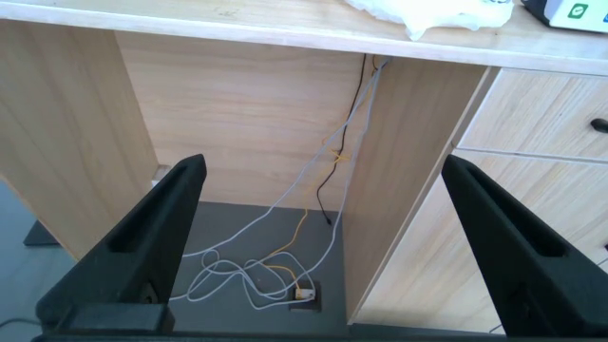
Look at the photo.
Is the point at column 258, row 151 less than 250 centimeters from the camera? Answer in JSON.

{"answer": true}

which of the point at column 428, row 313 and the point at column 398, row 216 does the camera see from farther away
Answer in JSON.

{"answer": "point at column 428, row 313"}

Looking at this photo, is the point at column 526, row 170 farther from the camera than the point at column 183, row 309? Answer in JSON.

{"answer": false}

